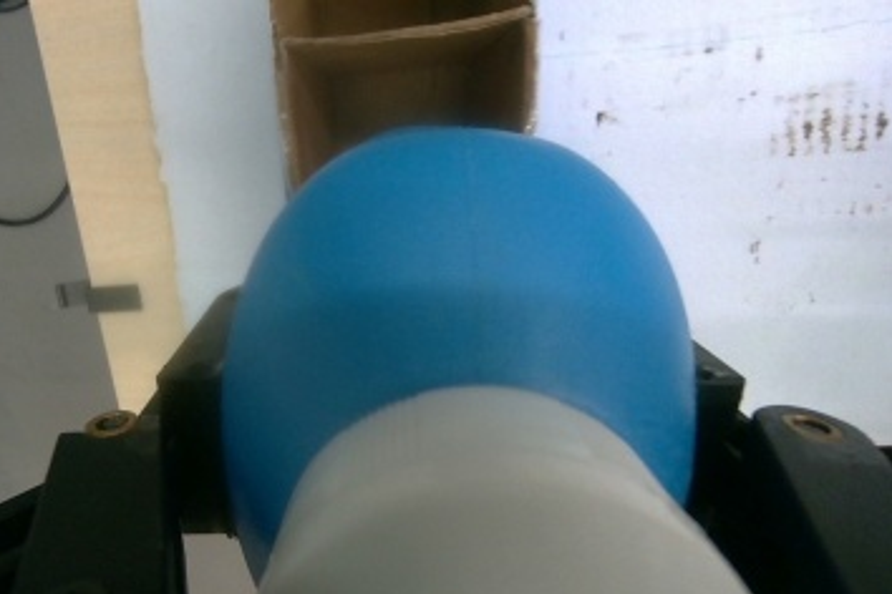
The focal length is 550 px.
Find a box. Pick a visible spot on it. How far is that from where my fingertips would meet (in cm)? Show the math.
Where the fingertips would meet: at (414, 338), depth ≈ 11.4 cm
Box: at (452, 84), depth ≈ 36.0 cm
Forward = object depth - fingertip depth = 36.0 - 11.4 = 24.6 cm
Right of the fingertips ≈ 4.6 cm
Down from the fingertips ≈ -15.2 cm
Distance = √(forward² + right² + down²) = √(24.6² + 4.6² + (-15.2)²) = 29.3 cm
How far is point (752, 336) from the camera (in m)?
0.398
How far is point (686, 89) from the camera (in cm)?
35.6
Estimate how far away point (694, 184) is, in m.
0.372
